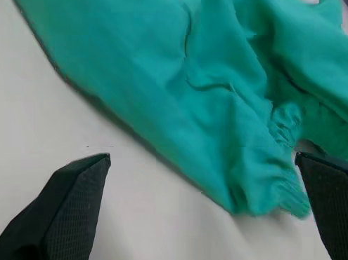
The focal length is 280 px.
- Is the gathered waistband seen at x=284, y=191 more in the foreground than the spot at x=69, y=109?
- No.
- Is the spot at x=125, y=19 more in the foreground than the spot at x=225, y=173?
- Yes.
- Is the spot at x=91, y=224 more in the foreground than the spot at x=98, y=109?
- Yes.
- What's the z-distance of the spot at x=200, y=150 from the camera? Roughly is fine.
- 16cm.
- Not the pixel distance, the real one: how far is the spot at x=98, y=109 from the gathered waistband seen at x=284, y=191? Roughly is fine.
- 12cm.
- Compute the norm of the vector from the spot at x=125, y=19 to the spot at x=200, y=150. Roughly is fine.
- 8cm.
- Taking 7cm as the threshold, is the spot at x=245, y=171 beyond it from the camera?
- Yes.
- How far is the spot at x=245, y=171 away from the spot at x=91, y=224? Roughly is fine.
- 10cm.
